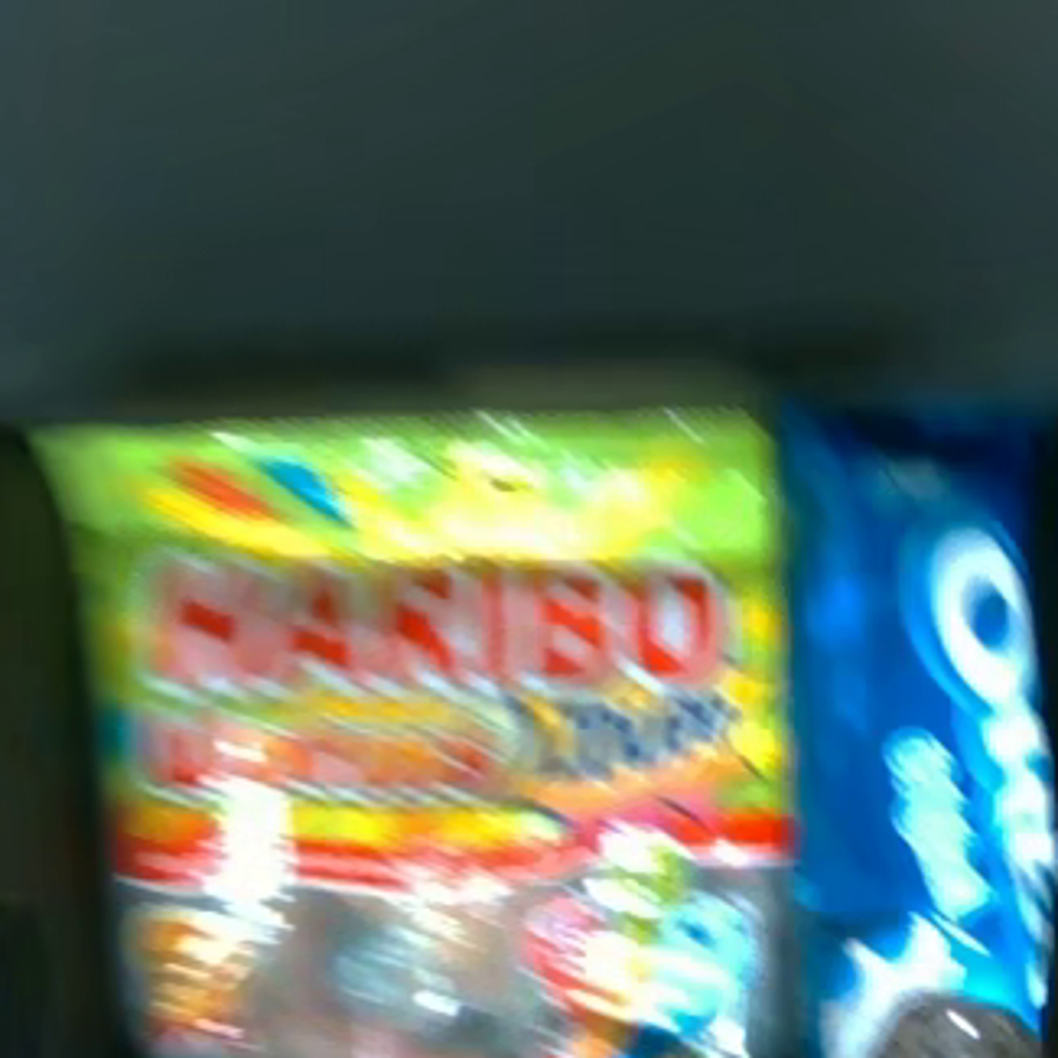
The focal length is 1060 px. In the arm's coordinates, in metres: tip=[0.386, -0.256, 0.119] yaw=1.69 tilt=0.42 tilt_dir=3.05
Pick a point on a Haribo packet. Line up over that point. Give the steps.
Haribo packet: at (424, 750)
Spot straight below the gripper: (486, 742)
Gap right in the image ≈ -0.011 m
Gap up in the image ≈ -0.001 m
Image right, in the arm's axes = (cos(yaw), sin(yaw)) = (cos(1.69), sin(1.69)) = (-0.119, 0.993)
Image up, in the arm's axes = (-sin(yaw), cos(yaw)) = (-0.993, -0.119)
Move = gap right * image right + gap up * image up = -0.011 * (-0.119, 0.993) + (-0.001) * (-0.993, -0.119) = (0.002, -0.011) m
New position = tip + move = (0.386, -0.256) + (0.002, -0.011) = (0.388, -0.267) m
Distance to move = sqrt(0.002^2 + (-0.011)^2) = 0.011 m
Lined up already (within 0.02 m)? 0.011 < 0.02, so yes
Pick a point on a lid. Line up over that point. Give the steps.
Lid: at (600, 164)
Spot straight below the gripper: (486, 742)
Gap right in the image ≈ 0.013 m
Gap up in the image ≈ 0.089 m
Image right, in the arm's axes = (cos(yaw), sin(yaw)) = (cos(1.69), sin(1.69)) = (-0.119, 0.993)
Image up, in the arm's axes = (-sin(yaw), cos(yaw)) = (-0.993, -0.119)
Move = gap right * image right + gap up * image up = 0.013 * (-0.119, 0.993) + 0.089 * (-0.993, -0.119) = (-0.090, 0.002) m
New position = tip + move = (0.386, -0.256) + (-0.090, 0.002) = (0.296, -0.254) m
Distance to move = sqrt((-0.090)^2 + 0.002^2) = 0.090 m
Lined up already (within 0.02 m)? 0.090 >= 0.02, so no
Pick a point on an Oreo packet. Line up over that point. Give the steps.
Oreo packet: at (926, 782)
Spot straight below the gripper: (486, 742)
Gap right in the image ≈ 0.075 m
Gap up in the image ≈ -0.004 m
Image right, in the arm's axes = (cos(yaw), sin(yaw)) = (cos(1.69), sin(1.69)) = (-0.119, 0.993)
Image up, in the arm's axes = (-sin(yaw), cos(yaw)) = (-0.993, -0.119)
Move = gap right * image right + gap up * image up = 0.075 * (-0.119, 0.993) + (-0.004) * (-0.993, -0.119) = (-0.005, 0.075) m
New position = tip + move = (0.386, -0.256) + (-0.005, 0.075) = (0.381, -0.181) m
Distance to move = sqrt((-0.005)^2 + 0.075^2) = 0.075 m
Lined up already (within 0.02 m)? 0.075 >= 0.02, so no
